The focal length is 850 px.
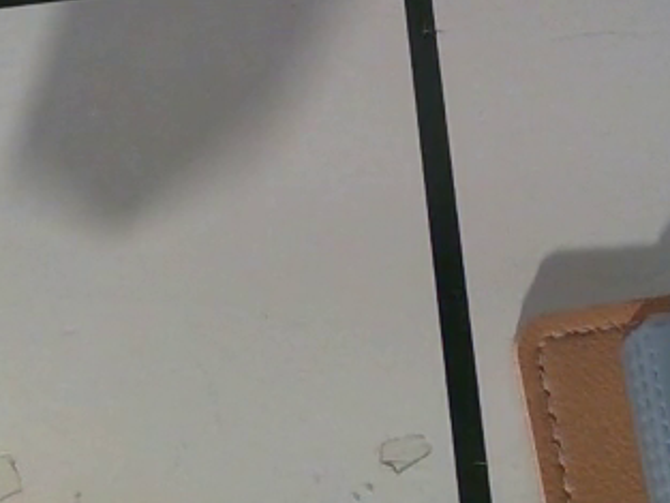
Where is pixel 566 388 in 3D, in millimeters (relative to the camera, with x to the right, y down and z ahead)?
(29, 17, 106)

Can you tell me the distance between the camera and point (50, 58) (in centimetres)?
12.4

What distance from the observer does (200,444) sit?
113 millimetres

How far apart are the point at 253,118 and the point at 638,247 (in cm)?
5.5

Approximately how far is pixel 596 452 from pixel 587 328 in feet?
0.049

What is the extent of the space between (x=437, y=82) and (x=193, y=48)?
0.036 metres

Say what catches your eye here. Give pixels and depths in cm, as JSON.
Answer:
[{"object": "white grid-lined table", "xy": [112, 279], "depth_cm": 11.8}]

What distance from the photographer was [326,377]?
0.112 metres

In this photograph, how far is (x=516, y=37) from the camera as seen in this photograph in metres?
0.116

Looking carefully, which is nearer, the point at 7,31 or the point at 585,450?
the point at 585,450

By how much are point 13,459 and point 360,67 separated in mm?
70

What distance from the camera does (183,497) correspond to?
0.368 feet

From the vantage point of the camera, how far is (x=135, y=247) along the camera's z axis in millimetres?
118

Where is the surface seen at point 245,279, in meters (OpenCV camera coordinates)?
(-0.012, 0.003, 0.115)

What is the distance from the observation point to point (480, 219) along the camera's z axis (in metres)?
0.113

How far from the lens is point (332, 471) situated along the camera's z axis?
11.0 cm
